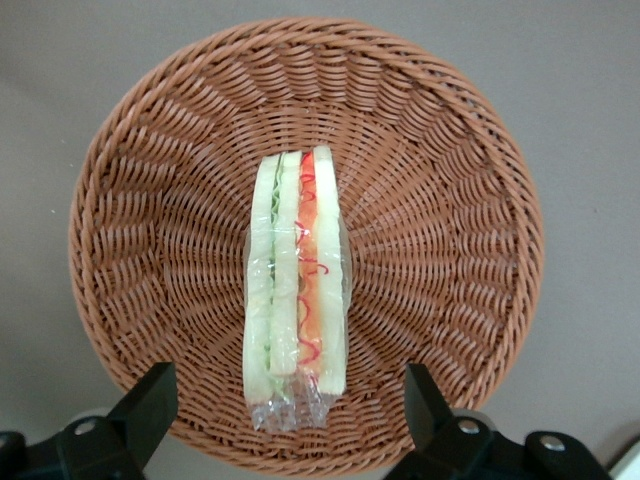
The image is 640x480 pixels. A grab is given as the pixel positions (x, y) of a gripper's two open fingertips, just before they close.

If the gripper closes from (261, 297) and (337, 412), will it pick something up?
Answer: No

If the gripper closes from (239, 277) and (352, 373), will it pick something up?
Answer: No

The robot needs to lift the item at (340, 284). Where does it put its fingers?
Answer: [[219, 321], [373, 310]]

